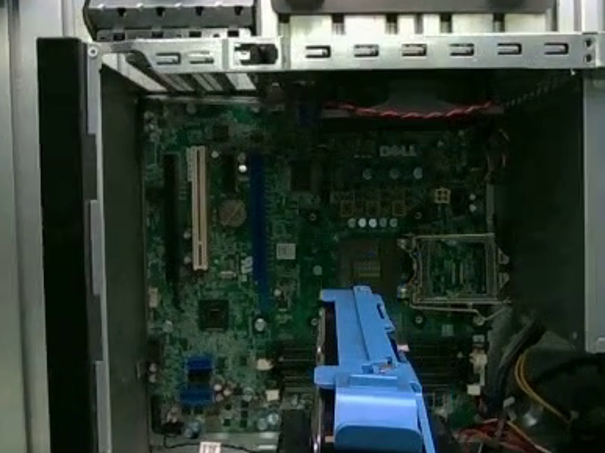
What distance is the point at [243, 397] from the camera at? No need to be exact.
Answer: 17 in
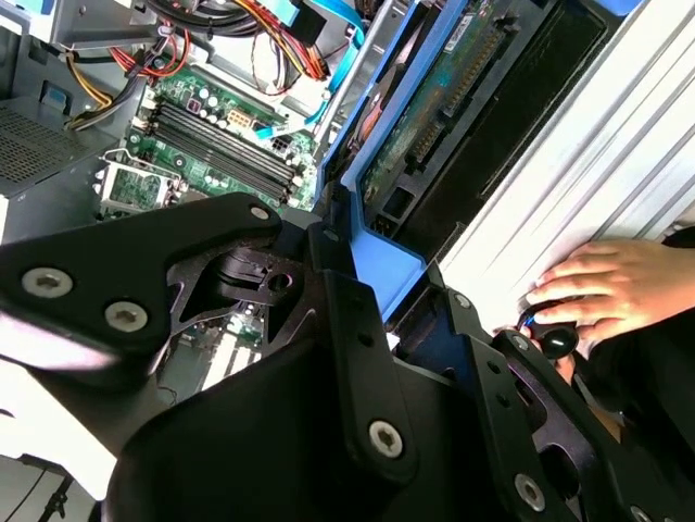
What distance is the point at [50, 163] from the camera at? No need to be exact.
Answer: 13 in
